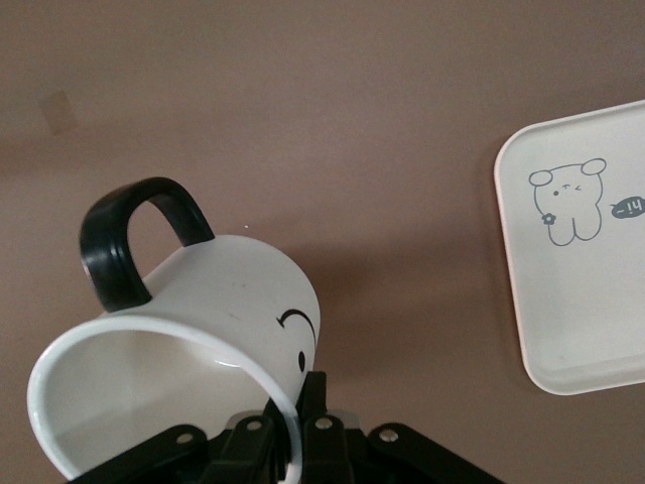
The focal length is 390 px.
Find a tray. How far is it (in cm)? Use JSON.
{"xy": [569, 173], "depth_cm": 30.1}
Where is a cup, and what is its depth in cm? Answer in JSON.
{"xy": [227, 340], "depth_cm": 11.9}
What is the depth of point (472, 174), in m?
0.31
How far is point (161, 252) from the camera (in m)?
0.32
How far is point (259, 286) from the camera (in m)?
0.15
